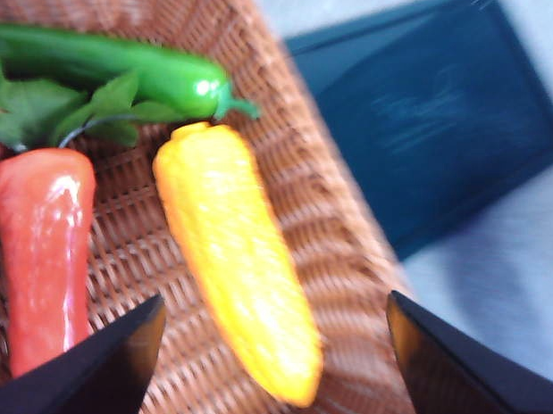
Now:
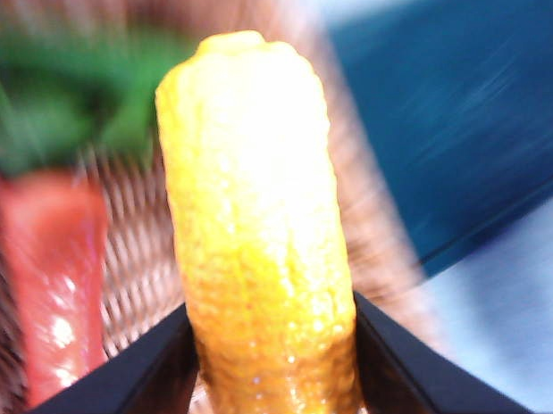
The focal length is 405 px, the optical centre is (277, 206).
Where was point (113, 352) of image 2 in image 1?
[102, 324]
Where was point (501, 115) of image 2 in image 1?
[480, 111]
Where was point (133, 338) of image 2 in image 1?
[122, 311]
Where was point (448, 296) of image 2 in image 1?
[433, 281]
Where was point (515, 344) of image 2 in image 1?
[499, 331]
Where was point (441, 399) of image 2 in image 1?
on the gripper
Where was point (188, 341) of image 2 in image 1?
on the gripper
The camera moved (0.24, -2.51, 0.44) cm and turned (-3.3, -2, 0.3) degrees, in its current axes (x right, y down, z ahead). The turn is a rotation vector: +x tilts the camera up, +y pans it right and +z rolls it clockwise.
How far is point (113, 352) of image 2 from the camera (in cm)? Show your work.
Same point in image 1: (102, 324)
Lens distortion: small
Corrected for the turn = (102, 324) rotated by (3.3, 2, -0.3) degrees = (122, 298)
Disparity in y = 298 − 352 = -54 px
Pixels from centre = 298 − 206 = 92 px
Depth = (focal length × move down − pixels from centre × move ahead) ÷ disparity = (405 × (-2.51) − 92 × 0.44) ÷ (-54) = (-1016.55 − 40.48) ÷ (-54) = -1057.03 ÷ (-54) = 19.6 cm
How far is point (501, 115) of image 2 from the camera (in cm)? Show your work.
Same point in image 1: (480, 111)
Lens distortion: small
Corrected for the turn = (480, 111) rotated by (3.3, 2, -0.3) degrees = (501, 83)
Disparity in y = 83 − 115 = -32 px
Pixels from centre = 83 − 206 = -123 px
Depth = (focal length × move down − pixels from centre × move ahead) ÷ disparity = (405 × (-2.51) − (-123) × 0.44) ÷ (-32) = (-1016.55 − (-54.12)) ÷ (-32) = -962.43 ÷ (-32) = 30.1 cm
